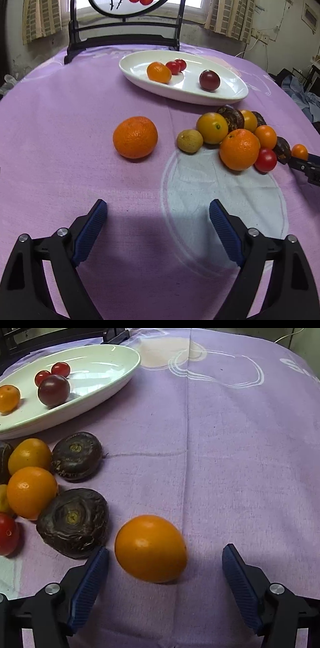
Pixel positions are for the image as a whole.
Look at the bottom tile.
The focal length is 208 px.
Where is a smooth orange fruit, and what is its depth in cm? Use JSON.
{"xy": [151, 549], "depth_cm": 9.6}
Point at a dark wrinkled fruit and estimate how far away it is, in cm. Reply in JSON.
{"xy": [73, 526], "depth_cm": 10.8}
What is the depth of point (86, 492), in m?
0.12
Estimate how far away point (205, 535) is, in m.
0.13
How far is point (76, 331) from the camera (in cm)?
33.6
